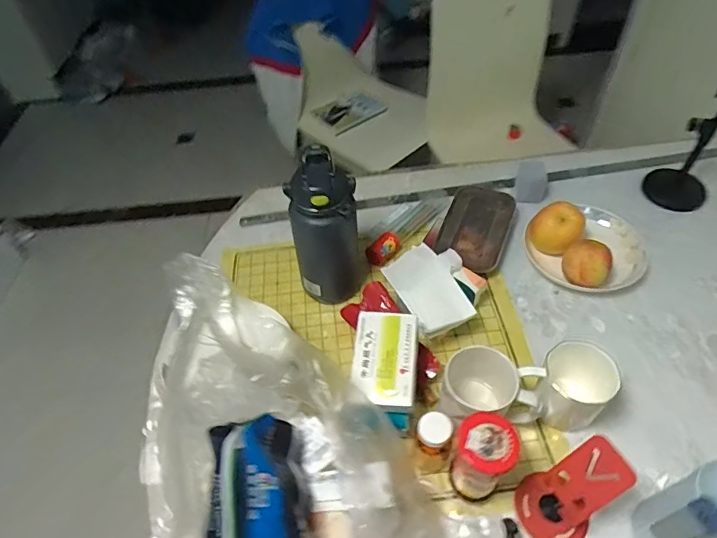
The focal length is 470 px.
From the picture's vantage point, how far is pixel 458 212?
0.89 meters

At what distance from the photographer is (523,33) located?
4.959ft

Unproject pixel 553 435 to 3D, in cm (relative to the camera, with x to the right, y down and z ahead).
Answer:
(26.9, 23.0, 65.0)

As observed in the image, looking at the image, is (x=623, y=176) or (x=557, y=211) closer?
(x=557, y=211)

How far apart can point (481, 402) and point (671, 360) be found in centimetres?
30.4

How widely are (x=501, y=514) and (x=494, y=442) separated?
152 millimetres

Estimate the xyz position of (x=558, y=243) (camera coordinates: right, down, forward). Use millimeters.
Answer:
(336, -43, 792)

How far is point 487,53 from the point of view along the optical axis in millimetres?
1546

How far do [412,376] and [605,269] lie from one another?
1.233ft

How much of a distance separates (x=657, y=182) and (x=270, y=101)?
4.329 feet

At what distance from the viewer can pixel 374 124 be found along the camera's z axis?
1.76 metres

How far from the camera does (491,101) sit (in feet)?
5.29

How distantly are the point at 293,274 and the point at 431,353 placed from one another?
305 millimetres

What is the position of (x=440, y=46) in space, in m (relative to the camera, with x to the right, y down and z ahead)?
(0.265, -0.717, 1.521)

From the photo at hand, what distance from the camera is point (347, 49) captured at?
1.77 metres

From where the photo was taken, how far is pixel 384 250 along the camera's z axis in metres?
0.84

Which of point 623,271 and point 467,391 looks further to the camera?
point 623,271

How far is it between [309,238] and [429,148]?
1104 millimetres

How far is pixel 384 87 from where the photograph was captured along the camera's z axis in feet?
5.97

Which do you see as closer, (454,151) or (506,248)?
(506,248)

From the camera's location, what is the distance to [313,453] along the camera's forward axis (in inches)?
21.34

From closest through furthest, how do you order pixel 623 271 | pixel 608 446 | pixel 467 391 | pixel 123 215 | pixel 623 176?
pixel 608 446 → pixel 467 391 → pixel 623 271 → pixel 623 176 → pixel 123 215

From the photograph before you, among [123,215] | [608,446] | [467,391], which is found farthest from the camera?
[123,215]
